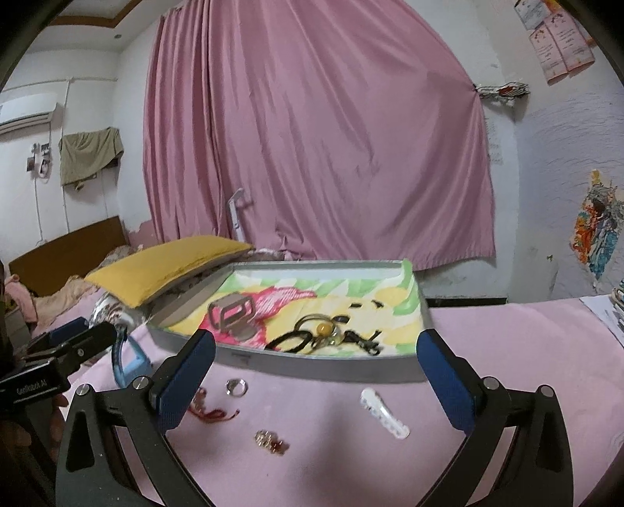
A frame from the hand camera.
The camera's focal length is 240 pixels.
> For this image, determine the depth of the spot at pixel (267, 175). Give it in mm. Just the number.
1349
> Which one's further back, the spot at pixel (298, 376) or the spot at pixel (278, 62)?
spot at pixel (278, 62)
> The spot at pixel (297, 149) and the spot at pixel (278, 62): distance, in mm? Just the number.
618
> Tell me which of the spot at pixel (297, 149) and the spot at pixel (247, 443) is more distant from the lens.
spot at pixel (297, 149)
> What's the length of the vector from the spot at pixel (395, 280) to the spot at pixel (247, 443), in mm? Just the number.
323
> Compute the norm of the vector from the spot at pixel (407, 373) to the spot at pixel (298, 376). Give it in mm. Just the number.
102
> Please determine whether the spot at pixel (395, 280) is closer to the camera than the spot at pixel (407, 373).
No.
